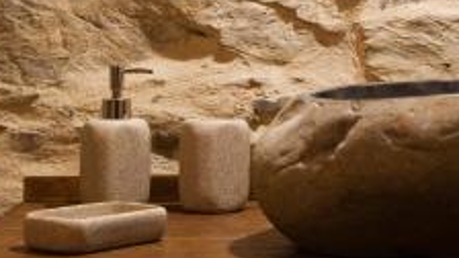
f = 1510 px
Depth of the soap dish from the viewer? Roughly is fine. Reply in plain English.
About 142 cm from the camera.
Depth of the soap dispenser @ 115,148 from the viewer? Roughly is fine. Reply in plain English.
About 164 cm from the camera.
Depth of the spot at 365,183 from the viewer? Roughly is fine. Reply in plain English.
About 131 cm from the camera.
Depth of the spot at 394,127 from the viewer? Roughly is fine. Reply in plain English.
About 132 cm from the camera.
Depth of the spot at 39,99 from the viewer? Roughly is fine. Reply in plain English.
About 178 cm from the camera.
